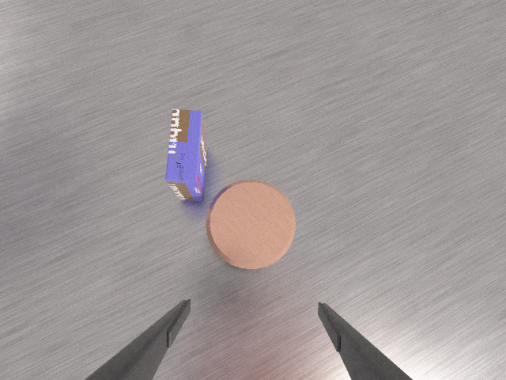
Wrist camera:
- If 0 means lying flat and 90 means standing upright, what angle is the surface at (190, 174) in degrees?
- Around 0°.
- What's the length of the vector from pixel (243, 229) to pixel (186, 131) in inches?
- Around 4.0 inches.
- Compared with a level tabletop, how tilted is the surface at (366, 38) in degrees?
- Around 0°.
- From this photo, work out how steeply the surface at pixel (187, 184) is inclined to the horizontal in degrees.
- Around 89°.
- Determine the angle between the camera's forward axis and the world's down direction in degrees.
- Around 14°.
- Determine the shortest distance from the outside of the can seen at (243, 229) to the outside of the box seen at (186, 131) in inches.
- Around 0.5 inches.
